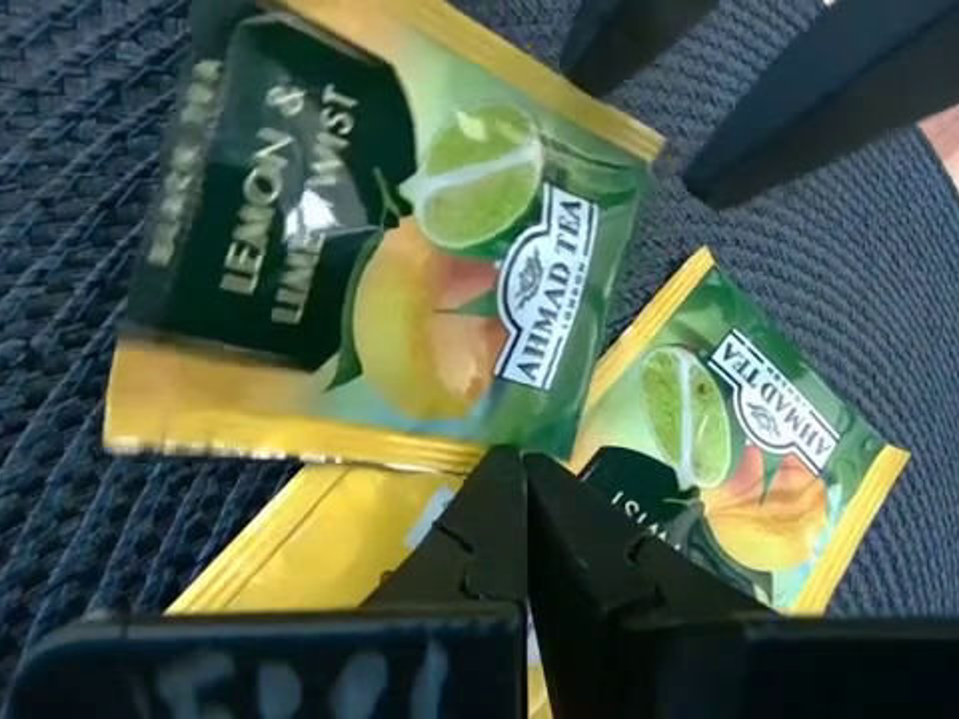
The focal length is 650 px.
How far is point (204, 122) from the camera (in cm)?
8.8
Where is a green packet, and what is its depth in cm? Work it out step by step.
Position in the image: (398, 192)
Edge pixels: (156, 197), (604, 299)
Size in the image = √((604 - 156)² + (299 - 197)²) = 459 px
True size ≈ 7.5 cm
Distance = focal length · true size / size in the image = 650 · 7.5 / 459 = 10.6 cm
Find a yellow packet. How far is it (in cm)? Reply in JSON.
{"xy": [340, 526], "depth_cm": 10.3}
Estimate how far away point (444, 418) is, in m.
0.109
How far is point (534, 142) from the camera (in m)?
0.112
